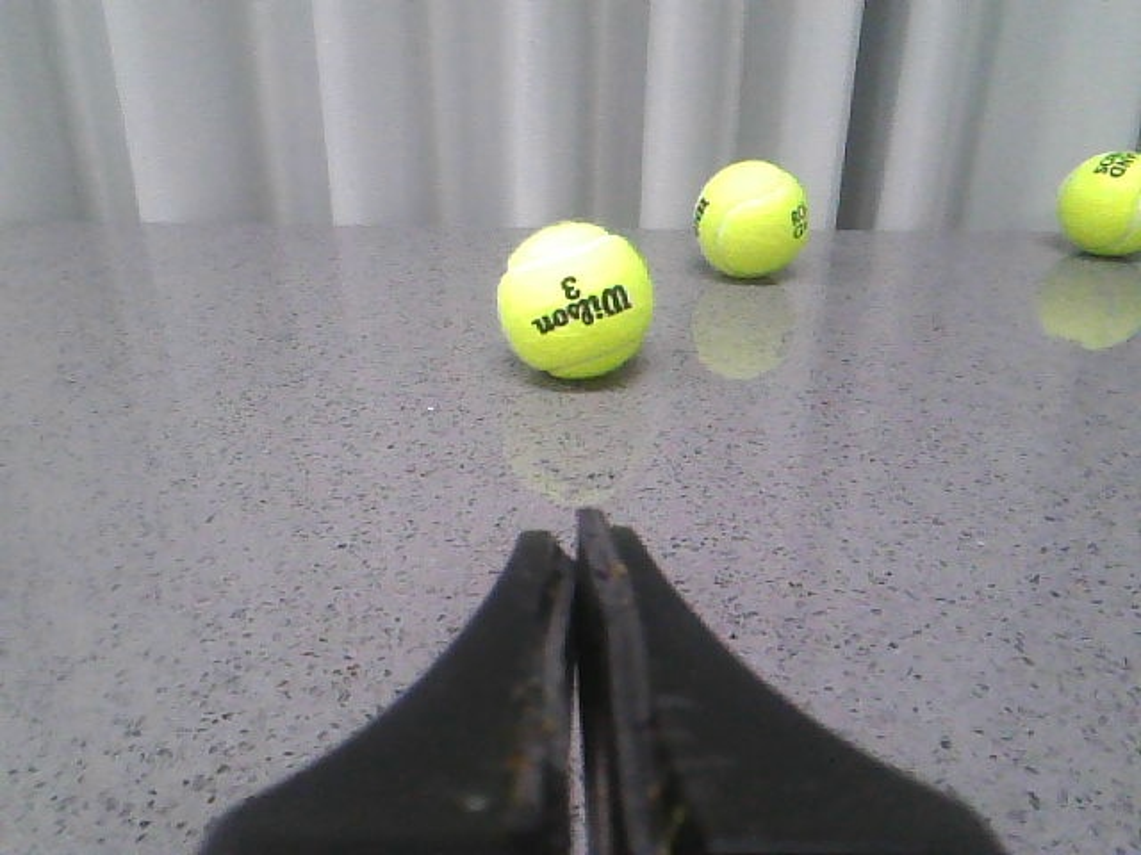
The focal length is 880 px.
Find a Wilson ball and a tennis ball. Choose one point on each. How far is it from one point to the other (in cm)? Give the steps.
Wilson ball: pixel (1099, 195), depth: about 52.3 cm
Tennis ball: pixel (751, 212), depth: about 46.6 cm
Offset in the image plane: about 21.7 cm
Depth offset = 52.3 - 46.6 = 5.7 cm
Distance = sqrt(offset in the image plane^2 + depth offset^2) = sqrt(21.7^2 + 5.7^2) = 22.4 cm
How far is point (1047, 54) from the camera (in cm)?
58.8
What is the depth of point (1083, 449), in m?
0.326
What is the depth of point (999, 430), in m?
0.341
